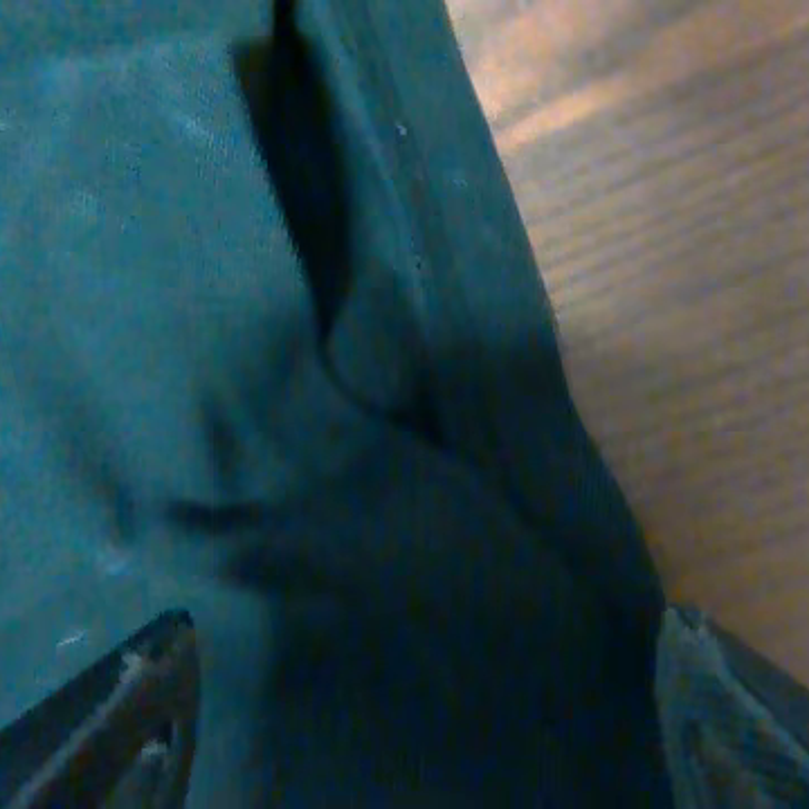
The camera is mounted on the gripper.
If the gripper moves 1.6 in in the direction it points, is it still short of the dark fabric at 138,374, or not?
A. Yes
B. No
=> A.
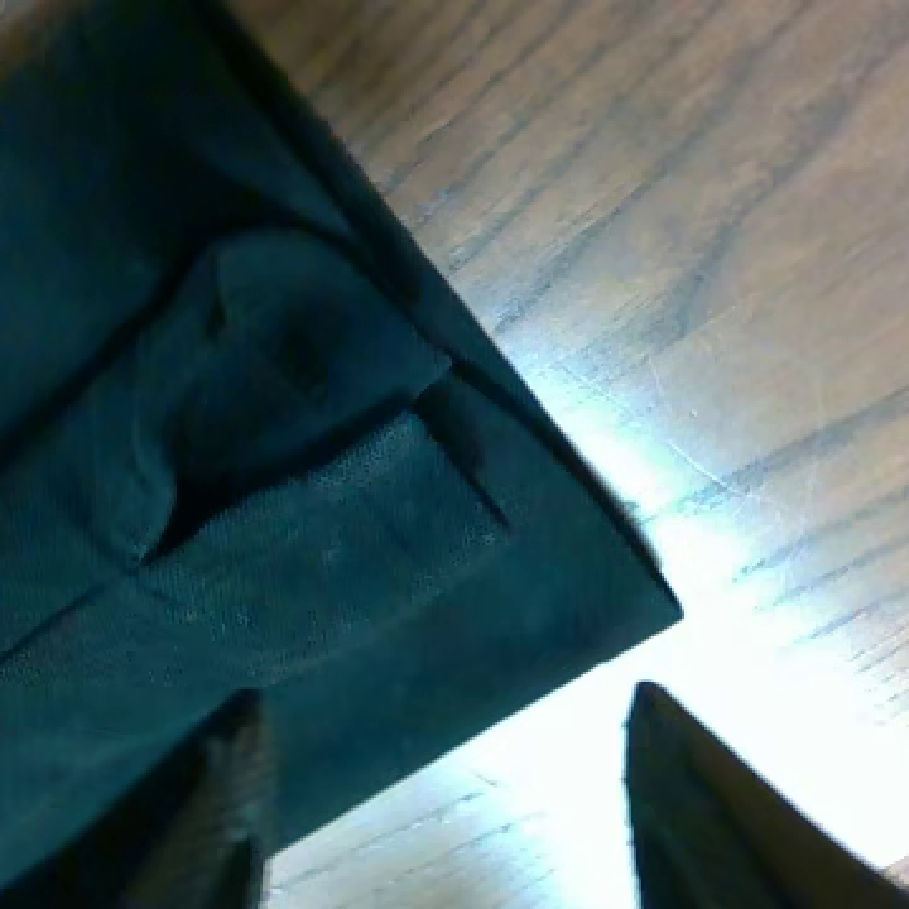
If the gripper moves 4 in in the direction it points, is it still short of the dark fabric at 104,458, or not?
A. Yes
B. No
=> B.
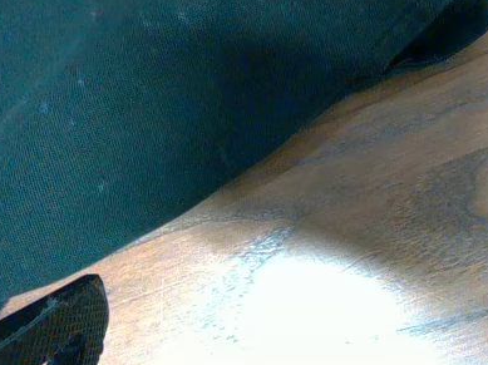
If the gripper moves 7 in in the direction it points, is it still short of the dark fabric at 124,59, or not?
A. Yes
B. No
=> B.
